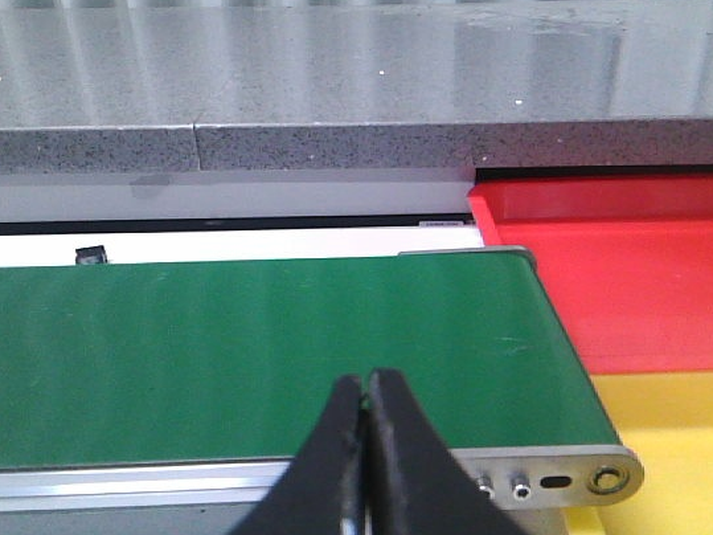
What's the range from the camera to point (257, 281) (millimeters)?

It's roughly 353 mm from the lens.

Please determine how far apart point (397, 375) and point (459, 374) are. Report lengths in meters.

The distance is about 0.178 m.

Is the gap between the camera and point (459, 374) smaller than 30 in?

Yes.

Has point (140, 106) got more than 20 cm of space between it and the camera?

Yes.

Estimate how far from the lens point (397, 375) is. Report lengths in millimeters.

Approximately 113 mm.

